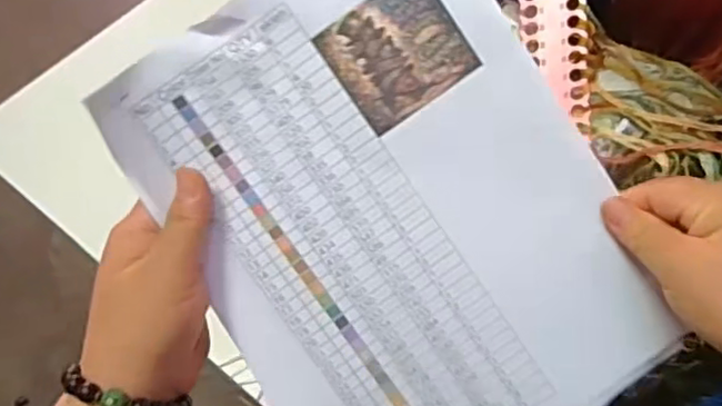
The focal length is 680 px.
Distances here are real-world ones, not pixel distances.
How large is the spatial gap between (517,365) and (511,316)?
0.029 m

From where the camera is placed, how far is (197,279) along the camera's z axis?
1.165 feet

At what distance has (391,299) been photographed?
1.251 ft

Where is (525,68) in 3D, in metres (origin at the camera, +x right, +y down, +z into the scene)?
(0.089, -0.072, 0.365)

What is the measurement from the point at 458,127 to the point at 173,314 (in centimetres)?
17.8

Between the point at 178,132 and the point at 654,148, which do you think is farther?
the point at 654,148

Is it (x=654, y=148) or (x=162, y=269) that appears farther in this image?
(x=654, y=148)

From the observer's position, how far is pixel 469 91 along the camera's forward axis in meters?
0.369

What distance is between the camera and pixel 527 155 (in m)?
0.373

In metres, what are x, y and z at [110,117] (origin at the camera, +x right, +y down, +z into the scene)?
(-0.123, -0.042, 0.342)

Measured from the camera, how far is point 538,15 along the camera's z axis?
602 millimetres

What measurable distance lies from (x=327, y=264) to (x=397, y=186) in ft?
0.189

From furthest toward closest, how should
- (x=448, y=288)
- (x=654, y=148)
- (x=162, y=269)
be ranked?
(x=654, y=148)
(x=448, y=288)
(x=162, y=269)

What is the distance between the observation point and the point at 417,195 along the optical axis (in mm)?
378

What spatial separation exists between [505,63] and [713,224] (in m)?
0.132

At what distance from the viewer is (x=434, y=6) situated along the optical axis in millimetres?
362

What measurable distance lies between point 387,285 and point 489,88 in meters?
0.121

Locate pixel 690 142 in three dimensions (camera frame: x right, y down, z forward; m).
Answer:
(0.260, -0.047, 0.532)

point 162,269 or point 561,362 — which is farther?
point 561,362

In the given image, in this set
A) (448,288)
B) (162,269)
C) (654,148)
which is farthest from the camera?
(654,148)

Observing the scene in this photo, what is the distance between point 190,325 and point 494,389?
0.173 m

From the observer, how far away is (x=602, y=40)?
60.7 cm

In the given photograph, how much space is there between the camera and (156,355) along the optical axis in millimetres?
343
